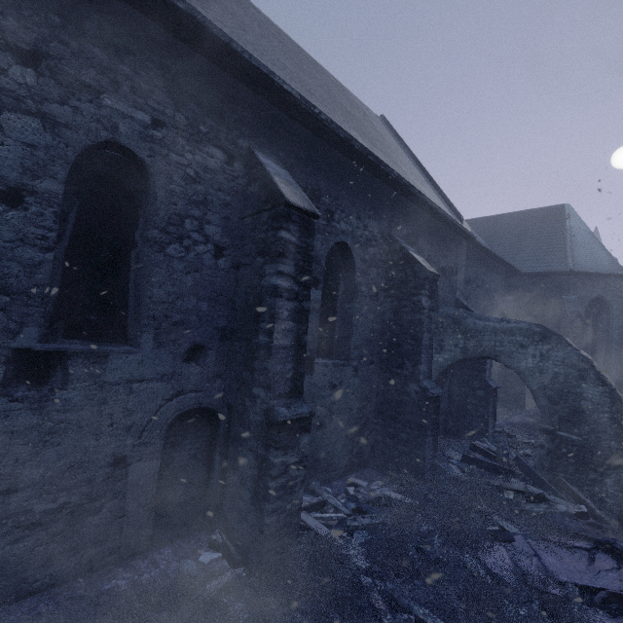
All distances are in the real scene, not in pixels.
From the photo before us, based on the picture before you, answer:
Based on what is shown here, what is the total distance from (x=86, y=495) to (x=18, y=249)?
3004 mm

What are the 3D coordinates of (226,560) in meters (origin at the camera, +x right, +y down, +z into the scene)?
(-1.17, 3.41, 4.27)

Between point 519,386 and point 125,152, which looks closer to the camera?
point 125,152

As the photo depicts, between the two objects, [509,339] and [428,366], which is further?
[509,339]

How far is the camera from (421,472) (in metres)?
6.88

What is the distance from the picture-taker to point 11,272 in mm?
3326

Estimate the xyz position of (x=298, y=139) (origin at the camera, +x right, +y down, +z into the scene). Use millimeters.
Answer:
(-251, -3281, 5949)

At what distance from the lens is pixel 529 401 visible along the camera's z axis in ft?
52.7

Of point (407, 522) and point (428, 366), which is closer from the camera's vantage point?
point (407, 522)

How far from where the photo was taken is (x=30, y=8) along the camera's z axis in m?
3.37

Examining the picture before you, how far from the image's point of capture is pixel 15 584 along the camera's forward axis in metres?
3.42

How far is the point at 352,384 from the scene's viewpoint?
7.29 m

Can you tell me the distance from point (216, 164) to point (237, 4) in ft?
21.6

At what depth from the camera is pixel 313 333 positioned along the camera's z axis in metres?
6.39

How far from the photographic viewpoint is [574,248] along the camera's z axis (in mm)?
16547

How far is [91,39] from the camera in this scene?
3.73m

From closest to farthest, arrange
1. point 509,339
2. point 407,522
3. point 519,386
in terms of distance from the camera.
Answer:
point 407,522 < point 509,339 < point 519,386

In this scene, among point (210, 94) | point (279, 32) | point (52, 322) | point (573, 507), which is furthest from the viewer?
point (279, 32)

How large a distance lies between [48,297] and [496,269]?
16.6 meters

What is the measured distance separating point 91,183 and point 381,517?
652cm

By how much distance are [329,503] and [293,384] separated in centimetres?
287

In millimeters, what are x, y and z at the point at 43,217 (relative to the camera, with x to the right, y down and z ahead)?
(-3003, -1052, 3488)

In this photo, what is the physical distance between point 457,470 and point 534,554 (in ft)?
10.1
